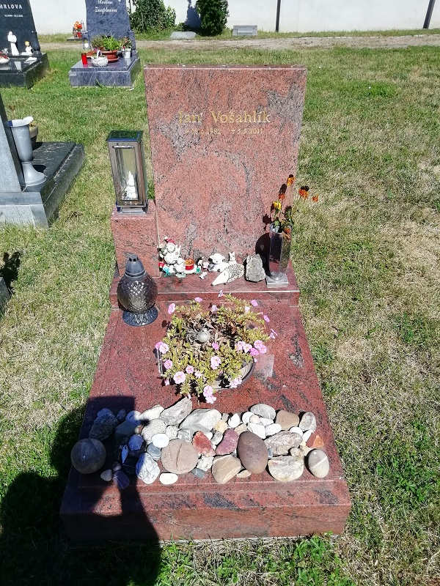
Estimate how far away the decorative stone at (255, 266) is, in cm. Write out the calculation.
Opposite edges: (255, 254), (255, 282)
Actual span ≈ 12.6 cm
Apparent span = 282 − 254 = 28 px
Focal length ≈ 440 px
Distance = focal length × actual span ÷ apparent span = 440 × 12.6 ÷ 28 = 198.0 cm
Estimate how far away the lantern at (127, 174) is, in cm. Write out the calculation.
Opposite edges: (123, 130), (131, 208)
Actual span ≈ 32.7 cm
Apparent span = √((131 − 123)² + (208 − 130)²) = 78 px
Distance = focal length × actual span ÷ apparent span = 440 × 32.7 ÷ 78 = 184.5 cm
